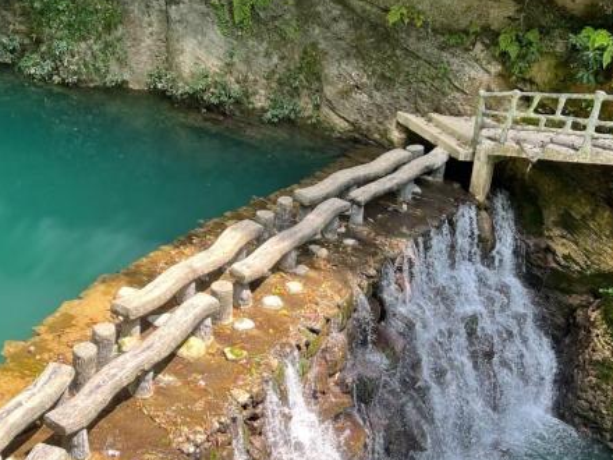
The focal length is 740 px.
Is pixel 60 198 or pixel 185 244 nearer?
pixel 185 244

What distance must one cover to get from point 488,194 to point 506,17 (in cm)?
369

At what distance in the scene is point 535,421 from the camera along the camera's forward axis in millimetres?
12136

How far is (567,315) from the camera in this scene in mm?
12885

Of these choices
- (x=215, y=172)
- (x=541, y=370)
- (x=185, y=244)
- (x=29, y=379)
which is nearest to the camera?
(x=29, y=379)

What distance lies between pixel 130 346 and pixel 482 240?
22.9 feet

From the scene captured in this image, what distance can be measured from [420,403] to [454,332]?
1369 millimetres

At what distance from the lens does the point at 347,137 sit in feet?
52.2

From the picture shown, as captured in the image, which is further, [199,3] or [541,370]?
[199,3]

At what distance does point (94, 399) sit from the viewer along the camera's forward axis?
21.6 ft

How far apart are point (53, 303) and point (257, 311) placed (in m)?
3.44

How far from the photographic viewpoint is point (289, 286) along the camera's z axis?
9338mm

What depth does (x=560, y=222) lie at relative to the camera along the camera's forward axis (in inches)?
503

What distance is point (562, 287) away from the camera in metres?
12.9

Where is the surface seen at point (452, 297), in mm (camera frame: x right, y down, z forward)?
(2267, 1044, 11610)

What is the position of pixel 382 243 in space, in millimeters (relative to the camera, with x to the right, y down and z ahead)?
(1103, 187, 10782)

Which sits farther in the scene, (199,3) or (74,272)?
(199,3)

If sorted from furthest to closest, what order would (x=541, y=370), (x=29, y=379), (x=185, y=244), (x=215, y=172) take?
(x=215, y=172)
(x=541, y=370)
(x=185, y=244)
(x=29, y=379)

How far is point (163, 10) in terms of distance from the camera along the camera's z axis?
17.0m

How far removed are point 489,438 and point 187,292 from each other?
5.63 m

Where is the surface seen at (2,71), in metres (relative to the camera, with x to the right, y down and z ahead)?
(-7.48, -3.89, 17.93)

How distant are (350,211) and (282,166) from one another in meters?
4.29

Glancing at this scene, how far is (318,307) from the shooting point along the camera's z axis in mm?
9088
